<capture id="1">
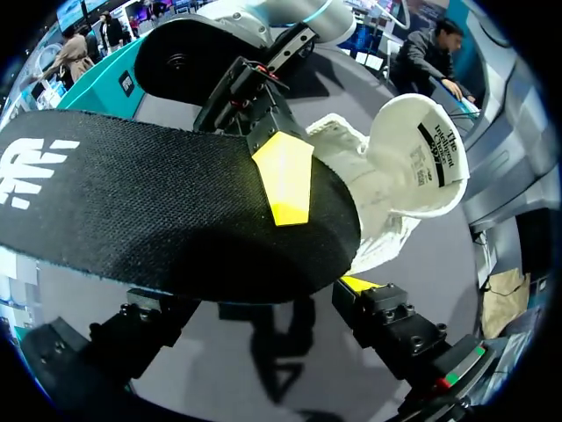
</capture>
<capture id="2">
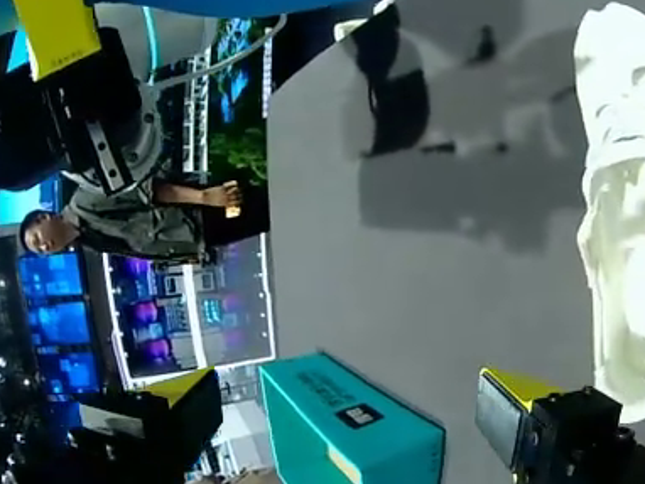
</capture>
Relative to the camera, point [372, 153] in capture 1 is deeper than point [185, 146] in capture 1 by 5.7 cm.
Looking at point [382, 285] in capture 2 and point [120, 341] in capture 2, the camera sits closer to point [382, 285] in capture 2.
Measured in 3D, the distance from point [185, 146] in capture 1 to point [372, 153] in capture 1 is 12.0 cm.
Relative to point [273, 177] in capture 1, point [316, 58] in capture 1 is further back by 29.9 cm.
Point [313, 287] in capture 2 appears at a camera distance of 74.7 cm.
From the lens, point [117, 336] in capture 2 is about 468.8 cm away.
